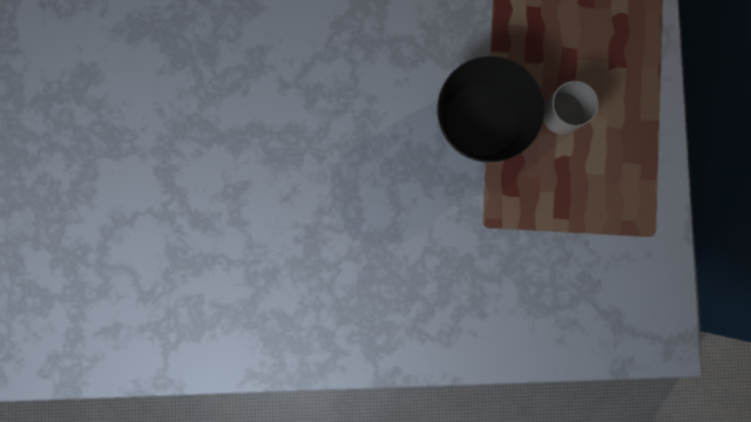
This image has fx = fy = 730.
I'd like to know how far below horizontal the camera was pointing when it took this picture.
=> approximately 86 deg
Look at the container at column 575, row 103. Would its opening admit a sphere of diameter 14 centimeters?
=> no
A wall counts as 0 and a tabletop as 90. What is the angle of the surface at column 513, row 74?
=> approximately 12 deg
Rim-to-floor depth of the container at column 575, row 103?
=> approximately 7 centimeters
